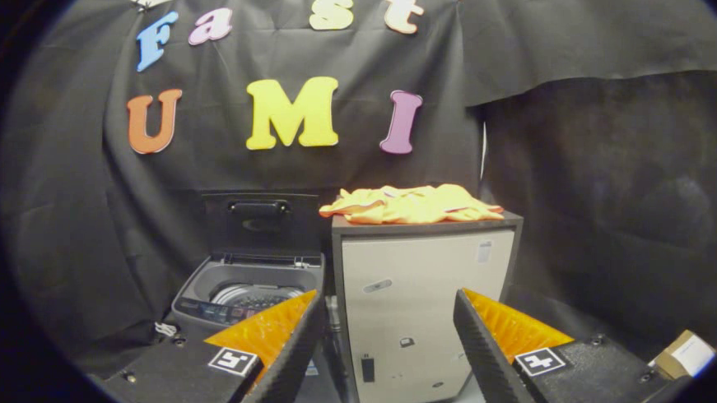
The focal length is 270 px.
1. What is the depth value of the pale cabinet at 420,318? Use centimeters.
around 52.3 cm
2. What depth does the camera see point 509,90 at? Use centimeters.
around 70.6 cm
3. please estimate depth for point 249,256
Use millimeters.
around 741 mm
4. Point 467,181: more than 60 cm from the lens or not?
yes
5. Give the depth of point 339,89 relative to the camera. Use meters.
around 0.965 m
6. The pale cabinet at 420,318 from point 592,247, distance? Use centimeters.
around 55.7 cm
